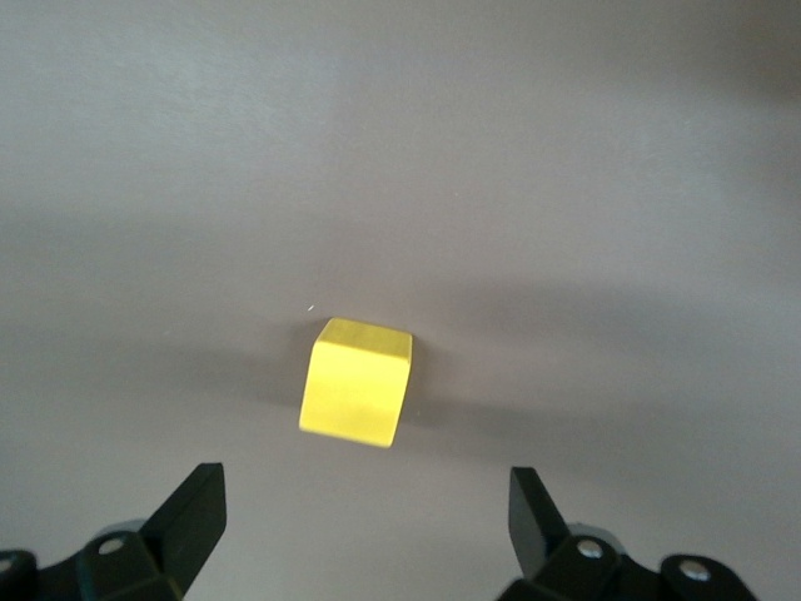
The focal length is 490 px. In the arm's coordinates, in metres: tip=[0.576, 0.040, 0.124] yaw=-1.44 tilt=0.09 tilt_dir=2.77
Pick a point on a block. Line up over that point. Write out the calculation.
Block: pixel (357, 383)
Going straight down, the gripper lands at: (387, 391)
Error right in the picture ≈ -0.015 m
Error up in the picture ≈ 0.004 m
Picture right, in the arm's axes = (cos(yaw), sin(yaw)) = (cos(-1.44), sin(-1.44)) = (0.130, -0.991)
Picture up, in the arm's axes = (-sin(yaw), cos(yaw)) = (0.991, 0.130)
Move = error right × picture right + error up × picture up = -0.015 × (0.130, -0.991) + 0.004 × (0.991, 0.130) = (0.002, 0.015) m
Target = tip + move = (0.576, 0.040) + (0.002, 0.015) = (0.578, 0.055) m
Distance to move = √(0.002² + 0.015²) = 0.015 m
Lined up to begin with (within 0.02 m)? 0.015 < 0.02, so yes
